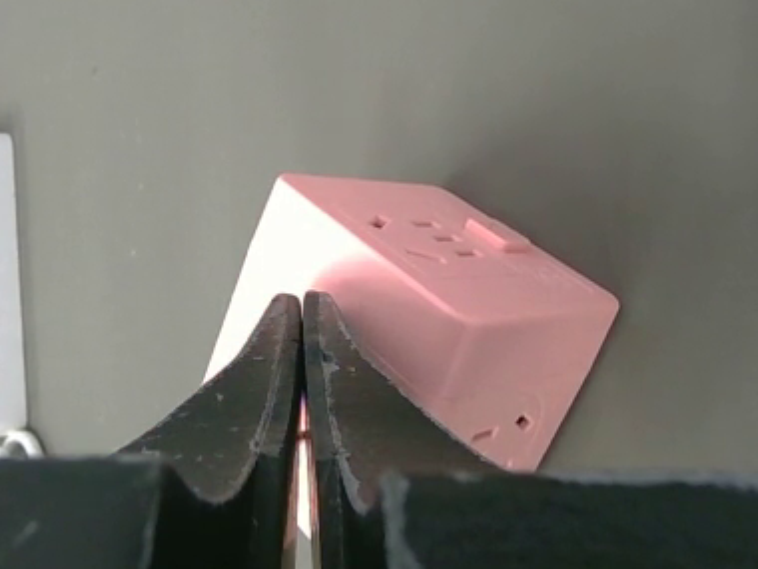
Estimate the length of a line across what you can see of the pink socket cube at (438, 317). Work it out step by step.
True span ≈ 7.8 cm
Opposite edges: (246, 258), (591, 364)
Span in the image = sqrt((591 - 246)^2 + (364 - 258)^2) = 361 px
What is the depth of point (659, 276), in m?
0.165
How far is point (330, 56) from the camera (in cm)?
23.9
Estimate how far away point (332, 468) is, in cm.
7.3
